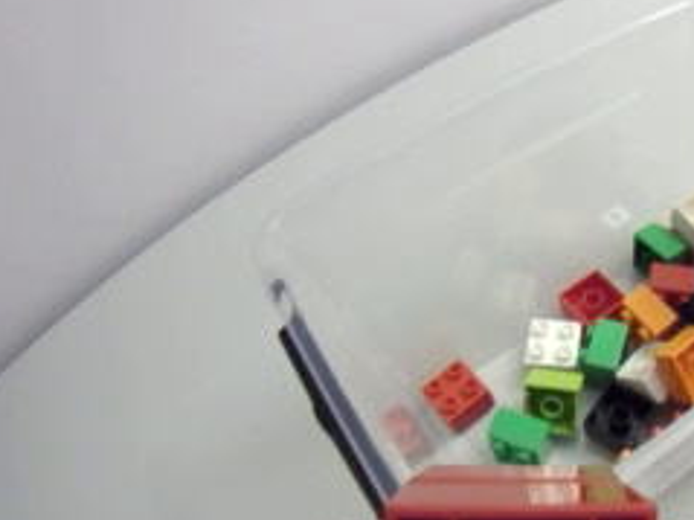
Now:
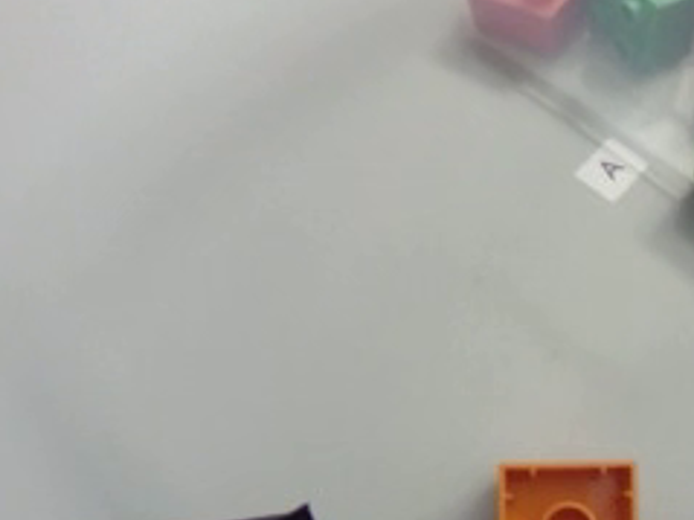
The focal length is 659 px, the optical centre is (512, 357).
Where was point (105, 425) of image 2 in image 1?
out of view
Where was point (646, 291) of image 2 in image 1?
out of view
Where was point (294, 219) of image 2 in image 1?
[320, 490]
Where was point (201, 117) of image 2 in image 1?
[288, 414]
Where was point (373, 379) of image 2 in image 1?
out of view
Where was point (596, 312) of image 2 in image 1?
out of view
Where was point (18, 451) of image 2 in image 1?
out of view
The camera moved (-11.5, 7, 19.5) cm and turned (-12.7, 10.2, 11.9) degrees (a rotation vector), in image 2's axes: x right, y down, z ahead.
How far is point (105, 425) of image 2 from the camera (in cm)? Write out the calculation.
Match in image 1: out of view, so can't triangulate
Estimated depth ≈ 17.8 cm
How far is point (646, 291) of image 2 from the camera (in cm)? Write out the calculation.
Match in image 1: out of view, so can't triangulate
Estimated depth ≈ 18.0 cm
